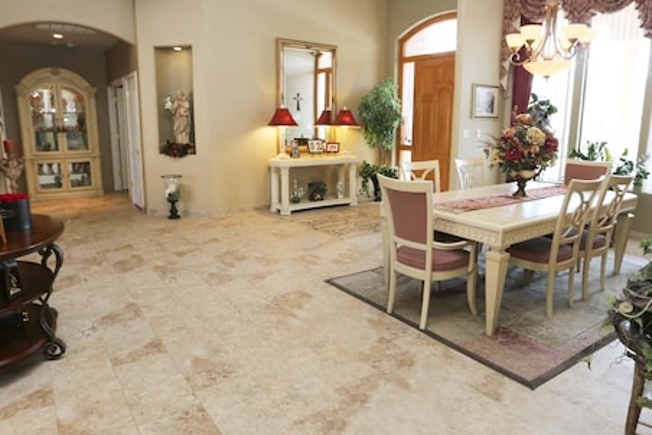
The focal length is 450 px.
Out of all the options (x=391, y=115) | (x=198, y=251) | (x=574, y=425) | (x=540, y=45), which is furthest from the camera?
(x=391, y=115)

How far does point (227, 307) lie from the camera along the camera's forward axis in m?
3.42

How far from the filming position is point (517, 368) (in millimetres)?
2524

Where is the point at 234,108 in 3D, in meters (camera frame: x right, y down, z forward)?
(-1.29, -1.55, 6.37)

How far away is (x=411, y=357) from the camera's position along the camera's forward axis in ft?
8.79

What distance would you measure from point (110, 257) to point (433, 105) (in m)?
5.05

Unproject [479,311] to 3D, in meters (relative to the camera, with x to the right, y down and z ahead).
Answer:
(1.15, 0.70, 3.29)

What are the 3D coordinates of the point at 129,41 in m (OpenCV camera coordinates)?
(-2.65, -2.39, 6.11)

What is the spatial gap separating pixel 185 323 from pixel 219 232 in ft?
8.12

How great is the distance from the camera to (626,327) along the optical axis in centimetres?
154

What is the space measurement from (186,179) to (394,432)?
5175mm

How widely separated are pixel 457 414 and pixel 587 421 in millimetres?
611

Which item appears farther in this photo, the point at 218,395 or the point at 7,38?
the point at 7,38

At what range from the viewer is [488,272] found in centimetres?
285

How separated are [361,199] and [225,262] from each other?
373 cm

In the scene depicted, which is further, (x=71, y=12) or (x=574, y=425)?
(x=71, y=12)

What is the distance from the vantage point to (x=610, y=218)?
3467 millimetres

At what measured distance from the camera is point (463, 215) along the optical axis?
3027 mm

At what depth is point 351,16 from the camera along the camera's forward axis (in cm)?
720

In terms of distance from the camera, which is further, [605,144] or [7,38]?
[7,38]

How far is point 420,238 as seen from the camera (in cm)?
295

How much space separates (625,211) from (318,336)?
289cm

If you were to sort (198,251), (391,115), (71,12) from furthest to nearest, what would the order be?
(391,115) > (71,12) > (198,251)
